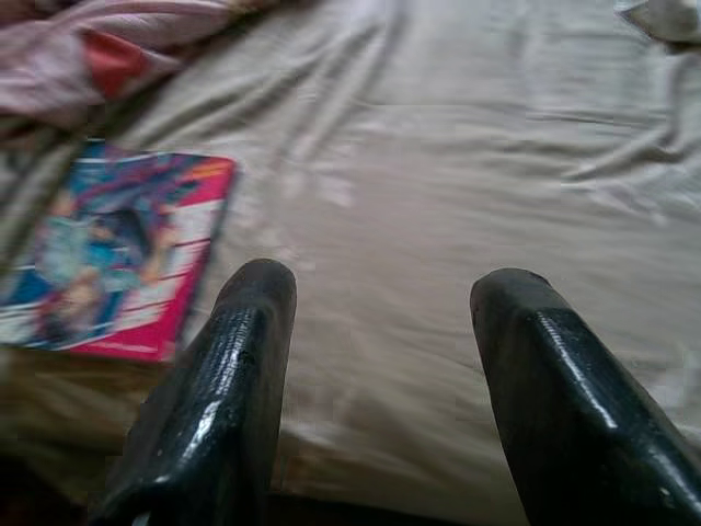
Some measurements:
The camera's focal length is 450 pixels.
Prompt: Estimate how far from the lens the magazine seen at (111, 264) is.
Response: approximately 37.9 cm

Prompt: What is the distance between the magazine seen at (111, 264) and point (90, 127), measured point to point?
Response: approximately 18.1 cm

Prompt: Say the depth of point (669, 173).
Response: approximately 42.6 cm

Prompt: What's the distance to point (429, 336) from the camera position?
Response: approximately 34.8 cm

Prompt: Report the depth value at point (417, 431).
Response: approximately 32.1 cm

Prompt: Of point (127, 19) and point (59, 455), which sits deeper in the scene?
Response: point (127, 19)

